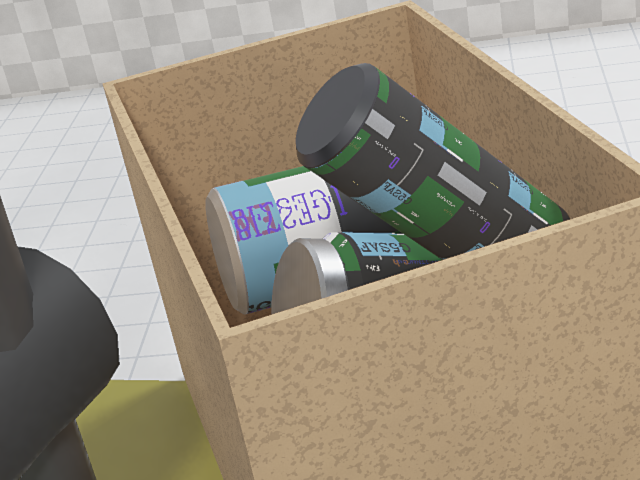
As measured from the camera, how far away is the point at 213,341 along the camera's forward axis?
1.537 ft

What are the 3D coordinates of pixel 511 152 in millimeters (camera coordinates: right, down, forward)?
(104, -48, 629)

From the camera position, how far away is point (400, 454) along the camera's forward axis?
49.5 cm

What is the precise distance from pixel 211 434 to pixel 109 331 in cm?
20.4

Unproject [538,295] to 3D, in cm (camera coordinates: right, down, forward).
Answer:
(9.1, 2.3, 48.0)

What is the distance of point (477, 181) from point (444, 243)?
32 millimetres

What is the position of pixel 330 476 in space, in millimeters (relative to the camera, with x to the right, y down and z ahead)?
(4, 100, 489)

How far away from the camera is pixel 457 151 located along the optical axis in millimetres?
507

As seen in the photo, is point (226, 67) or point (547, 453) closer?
point (547, 453)

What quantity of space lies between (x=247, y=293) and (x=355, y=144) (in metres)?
0.174

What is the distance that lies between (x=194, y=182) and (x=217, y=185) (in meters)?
0.015

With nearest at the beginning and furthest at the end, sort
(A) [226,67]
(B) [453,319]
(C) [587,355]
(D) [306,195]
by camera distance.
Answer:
1. (B) [453,319]
2. (C) [587,355]
3. (D) [306,195]
4. (A) [226,67]

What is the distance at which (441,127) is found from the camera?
1.660 ft

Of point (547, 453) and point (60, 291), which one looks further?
point (547, 453)

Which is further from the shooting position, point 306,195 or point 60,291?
point 306,195

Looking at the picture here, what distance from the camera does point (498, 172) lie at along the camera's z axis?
20.54 inches

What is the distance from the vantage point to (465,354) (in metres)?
0.482

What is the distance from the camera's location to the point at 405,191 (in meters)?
0.500

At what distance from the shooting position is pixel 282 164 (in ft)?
2.459

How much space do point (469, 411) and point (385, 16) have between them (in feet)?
1.030

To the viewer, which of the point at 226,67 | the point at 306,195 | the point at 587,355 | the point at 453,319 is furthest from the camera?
the point at 226,67

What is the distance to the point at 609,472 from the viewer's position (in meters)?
0.541
